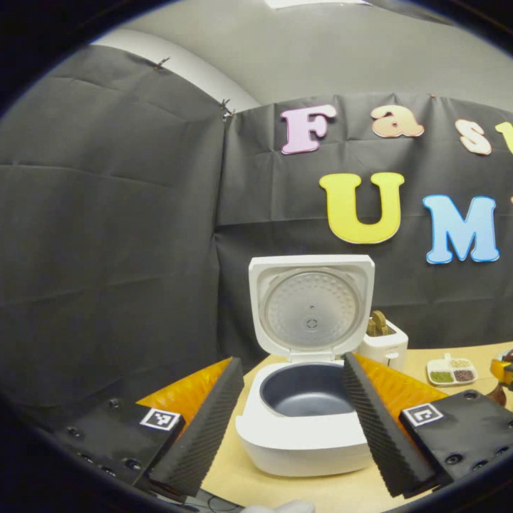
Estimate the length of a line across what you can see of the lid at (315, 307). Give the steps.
True size: about 25.4 cm
Endpoints: (252, 310), (370, 305)
Size in the image = sqrt((370 - 252)^2 + (310 - 305)^2) = 118 px
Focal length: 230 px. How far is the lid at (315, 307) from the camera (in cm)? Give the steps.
Depth = focal length * true size / size in the image = 230 * 25.4 / 118 = 49.5 cm
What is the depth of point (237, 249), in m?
1.08
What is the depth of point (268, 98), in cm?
250.8
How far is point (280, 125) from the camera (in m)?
1.09
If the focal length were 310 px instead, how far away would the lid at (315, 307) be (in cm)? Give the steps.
Depth = focal length * true size / size in the image = 310 * 25.4 / 118 = 66.7 cm
